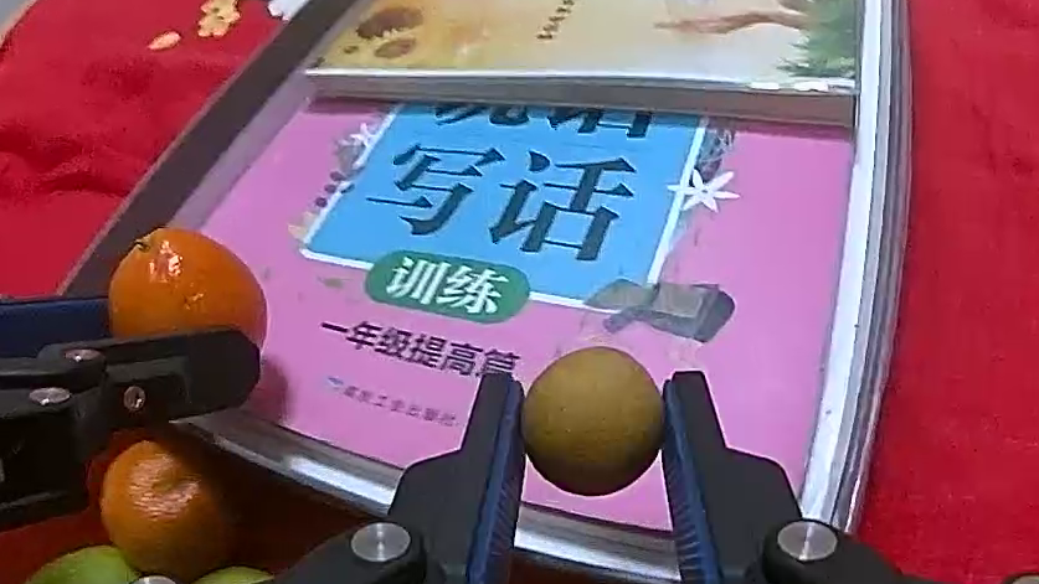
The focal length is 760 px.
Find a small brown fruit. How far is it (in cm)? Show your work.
Pixel: (595, 403)
Edge pixels: (592, 347), (592, 495)
Apparent size = 495 - 347 = 148 px
True size: about 2.3 cm
Depth = focal length * true size / apparent size = 760 * 2.3 / 148 = 11.8 cm
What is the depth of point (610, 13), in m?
0.282
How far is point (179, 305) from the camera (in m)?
0.168
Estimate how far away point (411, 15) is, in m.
0.307
